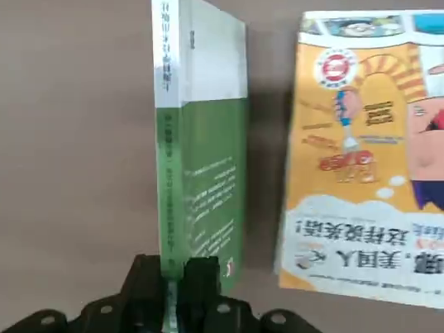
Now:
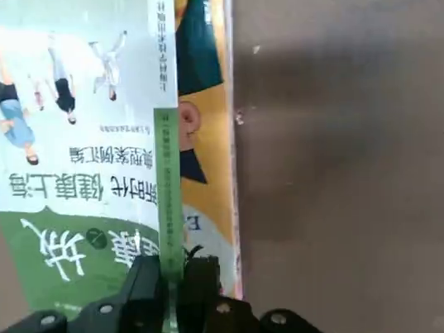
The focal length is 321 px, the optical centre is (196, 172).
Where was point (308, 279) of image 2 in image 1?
out of view
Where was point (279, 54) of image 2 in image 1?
out of view
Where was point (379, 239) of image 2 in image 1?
out of view
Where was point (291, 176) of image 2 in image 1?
out of view
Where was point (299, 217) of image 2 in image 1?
out of view
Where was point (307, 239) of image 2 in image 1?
out of view
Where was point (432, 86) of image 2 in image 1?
out of view
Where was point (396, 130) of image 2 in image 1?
out of view
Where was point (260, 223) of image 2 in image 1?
out of view
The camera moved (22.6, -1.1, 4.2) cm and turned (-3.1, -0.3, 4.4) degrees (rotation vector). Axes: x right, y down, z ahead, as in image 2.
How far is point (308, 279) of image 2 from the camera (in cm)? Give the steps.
In image 1: out of view, so can't triangulate
Depth ≈ 22.8 cm
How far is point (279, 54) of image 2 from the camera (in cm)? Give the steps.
In image 1: out of view, so can't triangulate
Depth ≈ 18.0 cm
